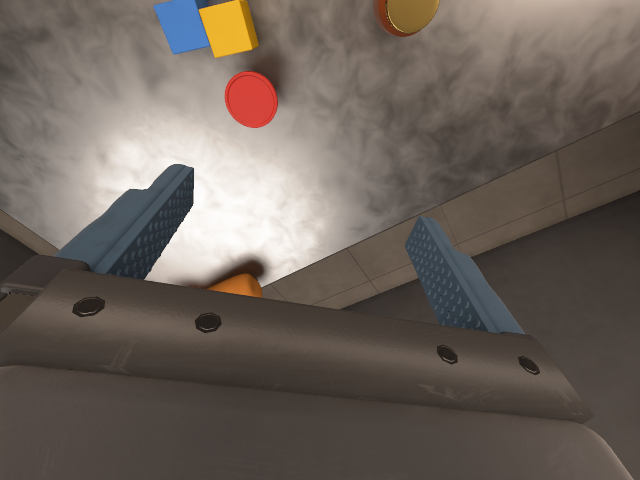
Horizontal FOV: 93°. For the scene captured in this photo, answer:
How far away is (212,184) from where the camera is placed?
703mm

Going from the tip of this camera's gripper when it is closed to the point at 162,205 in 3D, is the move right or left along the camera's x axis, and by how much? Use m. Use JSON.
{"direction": "left", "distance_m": 0.051}

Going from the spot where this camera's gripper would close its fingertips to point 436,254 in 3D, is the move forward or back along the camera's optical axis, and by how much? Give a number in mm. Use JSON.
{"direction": "back", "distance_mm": 19}

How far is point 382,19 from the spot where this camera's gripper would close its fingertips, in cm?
45.6

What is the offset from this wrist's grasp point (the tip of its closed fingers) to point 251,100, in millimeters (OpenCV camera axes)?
(-118, -236, 392)

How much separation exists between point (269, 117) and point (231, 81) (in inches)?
3.33

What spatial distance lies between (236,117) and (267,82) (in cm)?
8.6

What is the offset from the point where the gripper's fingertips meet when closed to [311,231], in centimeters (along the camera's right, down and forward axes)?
(-1.7, -0.7, 63.0)

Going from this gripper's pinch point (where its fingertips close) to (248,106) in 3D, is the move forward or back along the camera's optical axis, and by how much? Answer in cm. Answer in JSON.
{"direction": "forward", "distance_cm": 39.8}

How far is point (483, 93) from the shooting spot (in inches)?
23.02

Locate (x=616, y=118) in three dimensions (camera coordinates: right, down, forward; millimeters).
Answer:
(600, -246, 612)

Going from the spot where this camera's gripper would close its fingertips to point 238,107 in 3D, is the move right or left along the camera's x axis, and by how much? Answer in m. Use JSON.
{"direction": "left", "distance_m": 0.143}

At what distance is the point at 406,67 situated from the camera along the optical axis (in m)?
0.56

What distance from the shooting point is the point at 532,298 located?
5.113 ft

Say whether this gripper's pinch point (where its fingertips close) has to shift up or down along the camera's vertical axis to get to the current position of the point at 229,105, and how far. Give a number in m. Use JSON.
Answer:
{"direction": "up", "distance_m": 0.229}

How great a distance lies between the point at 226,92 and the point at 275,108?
88 mm

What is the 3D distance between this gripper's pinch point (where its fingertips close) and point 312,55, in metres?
0.51

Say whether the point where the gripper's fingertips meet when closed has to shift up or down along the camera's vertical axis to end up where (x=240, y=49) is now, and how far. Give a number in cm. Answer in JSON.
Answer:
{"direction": "up", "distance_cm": 29.2}

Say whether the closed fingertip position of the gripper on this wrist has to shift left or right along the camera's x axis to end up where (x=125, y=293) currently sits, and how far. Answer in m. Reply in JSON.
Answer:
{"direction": "left", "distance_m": 0.032}

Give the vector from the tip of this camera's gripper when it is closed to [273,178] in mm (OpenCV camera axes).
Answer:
(-101, -126, 541)
